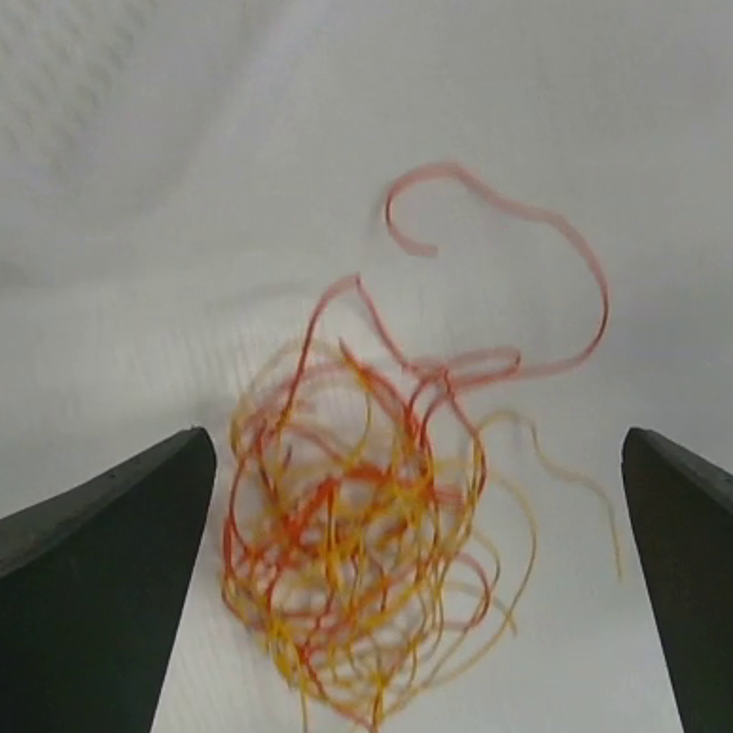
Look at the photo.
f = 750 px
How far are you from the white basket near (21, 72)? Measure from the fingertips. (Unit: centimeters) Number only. 23.4
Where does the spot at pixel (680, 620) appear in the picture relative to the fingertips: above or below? below
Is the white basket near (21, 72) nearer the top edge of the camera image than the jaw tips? yes
